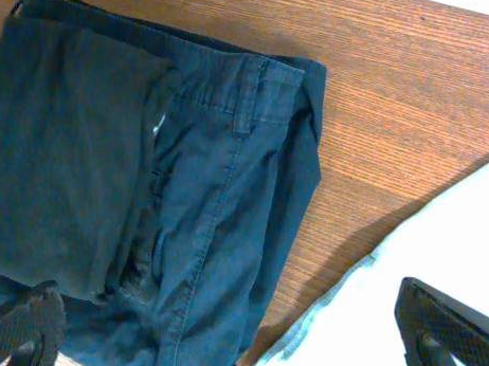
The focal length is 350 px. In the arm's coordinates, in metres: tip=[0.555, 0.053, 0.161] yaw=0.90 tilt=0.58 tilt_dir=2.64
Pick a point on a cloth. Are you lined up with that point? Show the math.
Cloth: pixel (482, 244)
Where the gripper would land: (254, 251)
Offset right in the image ≈ 0.156 m
Offset up in the image ≈ 0.004 m
Image right, in the arm's axes = (cos(yaw), sin(yaw)) = (cos(0.90), sin(0.90)) = (0.622, 0.783)
Image up, in the arm's axes = (-sin(yaw), cos(yaw)) = (-0.783, 0.622)
Move = offset right × image right + offset up × image up = 0.156 × (0.622, 0.783) + 0.004 × (-0.783, 0.622) = (0.094, 0.125) m
Goal = tip + move = (0.555, 0.053) + (0.094, 0.125) = (0.649, 0.178) m
Distance to move = √(0.094² + 0.125²) = 0.156 m
Lined up (within 0.02 m)? 0.156 ≥ 0.02, so no
